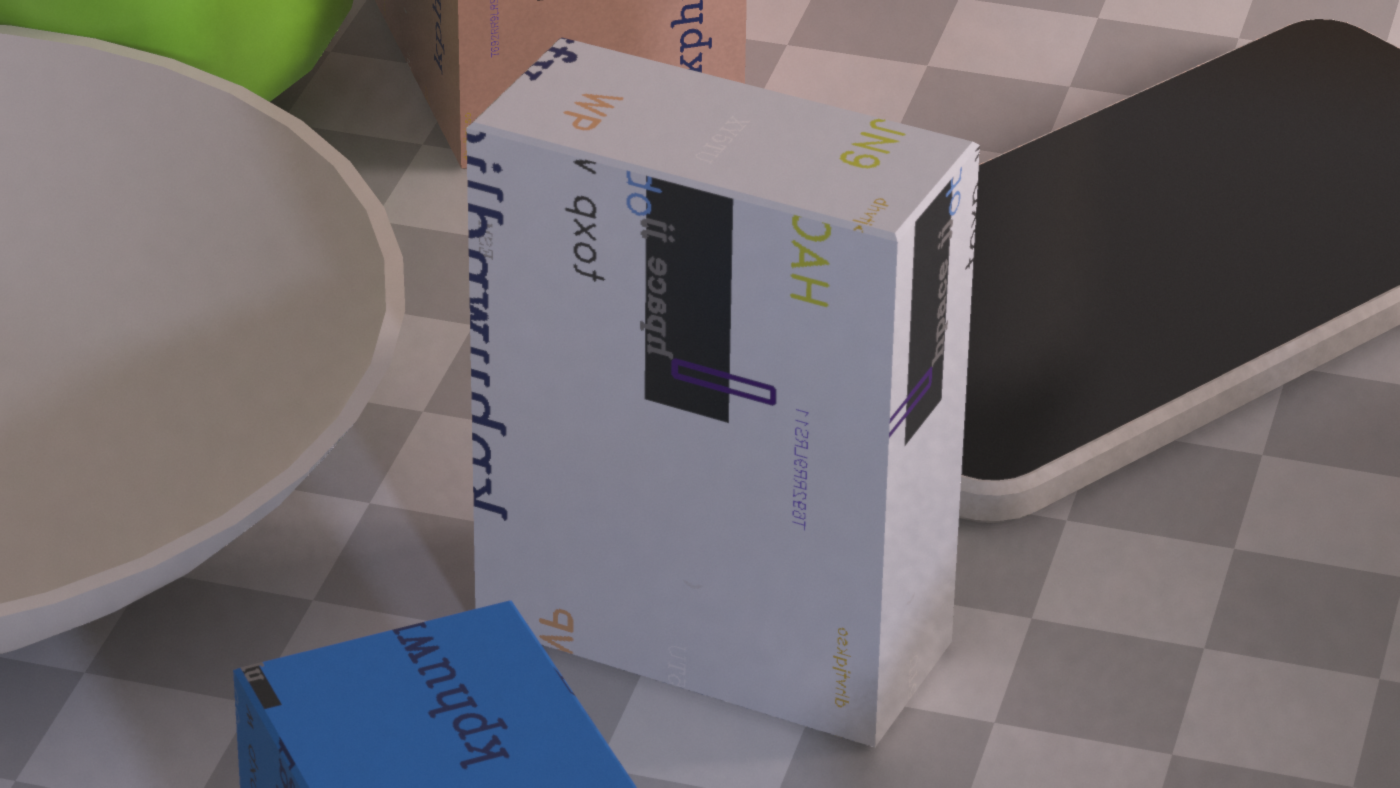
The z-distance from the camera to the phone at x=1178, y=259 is 762 mm.
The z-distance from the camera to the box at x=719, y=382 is 640 mm.
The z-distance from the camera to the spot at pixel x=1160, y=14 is 850 mm.
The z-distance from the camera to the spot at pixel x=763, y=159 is 629 mm.
